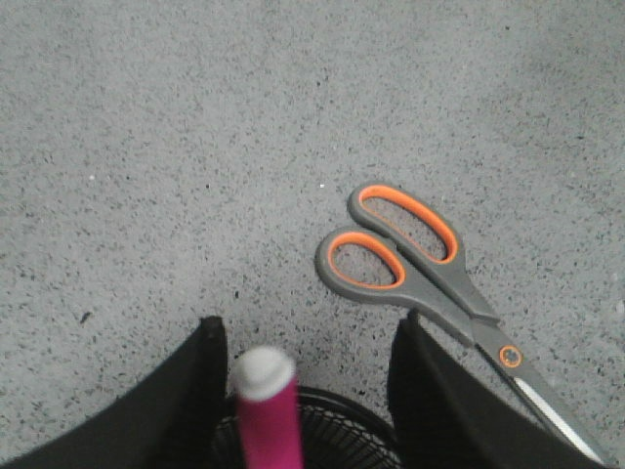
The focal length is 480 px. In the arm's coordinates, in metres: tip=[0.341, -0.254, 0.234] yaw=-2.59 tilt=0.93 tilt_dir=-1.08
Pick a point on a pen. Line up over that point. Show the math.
Pen: pixel (266, 411)
Spot straight below the gripper: (304, 370)
Offset right in the image ~ -0.010 m
Offset up in the image ~ -0.011 m
Image right, in the arm's axes = (cos(yaw), sin(yaw)) = (cos(-2.59), sin(-2.59)) = (-0.852, -0.524)
Image up, in the arm's axes = (-sin(yaw), cos(yaw)) = (0.524, -0.852)
Move = offset right * image right + offset up * image up = -0.010 * (-0.852, -0.524) + (-0.011) * (0.524, -0.852) = (0.003, 0.015) m
Goal = tip + move = (0.341, -0.254) + (0.003, 0.015) = (0.344, -0.239) m
Distance to move = sqrt(0.003**2 + 0.015**2) = 0.015 m
Lined up to begin with (within 0.02 m)? 0.015 < 0.02, so yes
